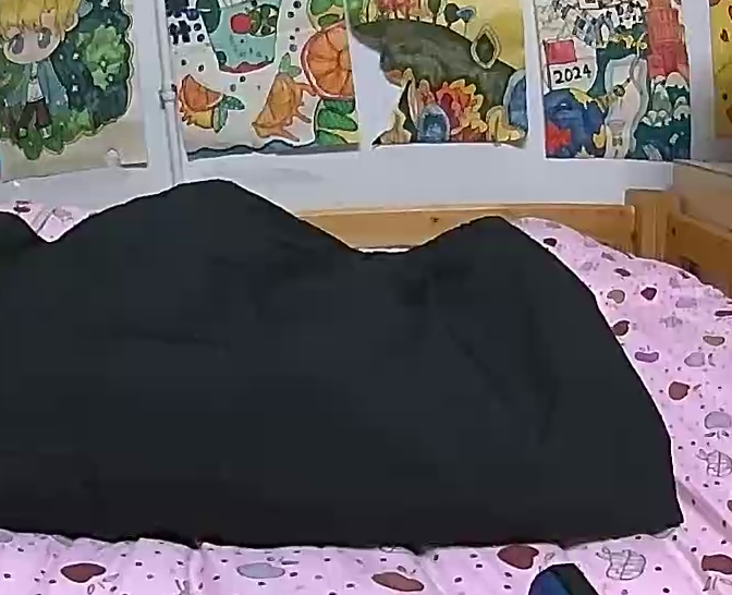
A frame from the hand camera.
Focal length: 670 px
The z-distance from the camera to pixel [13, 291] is 36 centimetres.
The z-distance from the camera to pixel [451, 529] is 28 centimetres.
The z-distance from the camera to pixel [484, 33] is 93 centimetres.
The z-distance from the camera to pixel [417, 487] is 28 centimetres.
